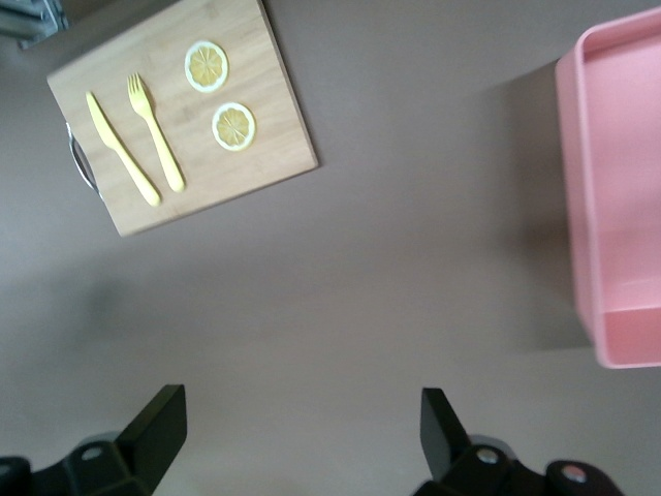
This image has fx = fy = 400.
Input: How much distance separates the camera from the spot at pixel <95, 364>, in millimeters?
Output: Roughly 714 millimeters from the viewpoint.
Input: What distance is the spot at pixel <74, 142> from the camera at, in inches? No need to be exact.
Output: Around 23 inches.
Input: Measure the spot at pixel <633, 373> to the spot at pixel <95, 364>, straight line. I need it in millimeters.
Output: The distance is about 834 millimeters.
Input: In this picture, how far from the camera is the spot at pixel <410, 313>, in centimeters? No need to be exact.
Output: The depth is 54 centimeters.
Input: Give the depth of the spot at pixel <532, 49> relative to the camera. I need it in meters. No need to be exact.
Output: Depth: 0.42 meters.
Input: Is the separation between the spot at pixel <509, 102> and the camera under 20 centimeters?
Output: no
